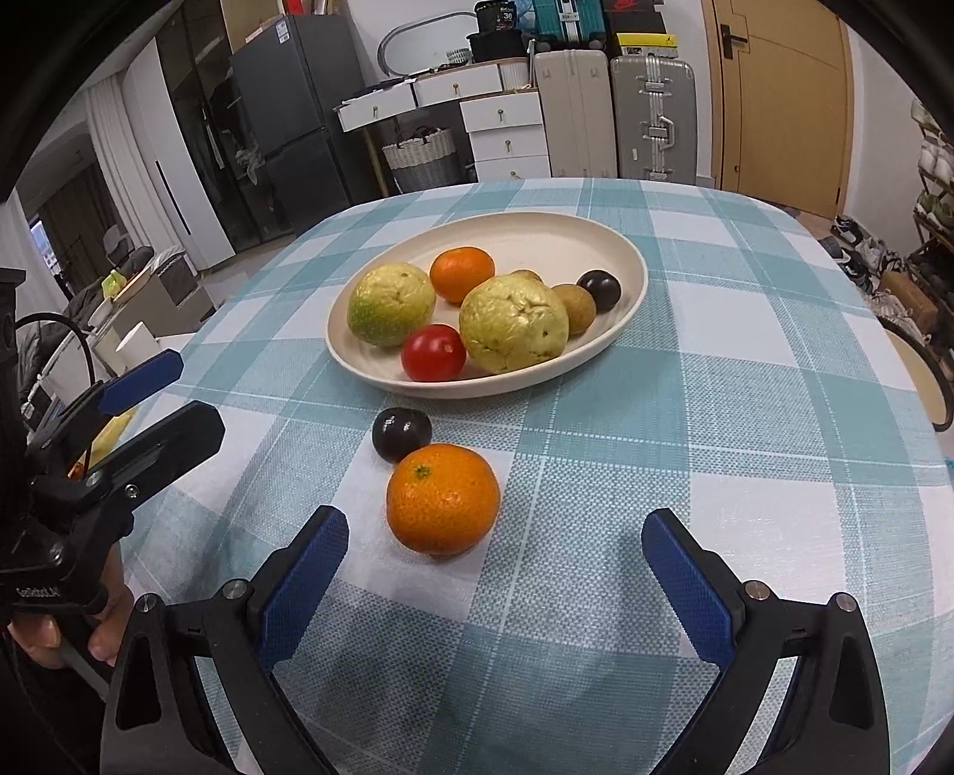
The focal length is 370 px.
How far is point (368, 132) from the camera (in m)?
1.51
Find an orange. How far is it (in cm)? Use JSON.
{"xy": [442, 490], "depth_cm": 11.9}
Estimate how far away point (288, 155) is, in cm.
149.8
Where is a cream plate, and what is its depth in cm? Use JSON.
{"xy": [558, 246], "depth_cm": 26.8}
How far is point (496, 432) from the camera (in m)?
0.17
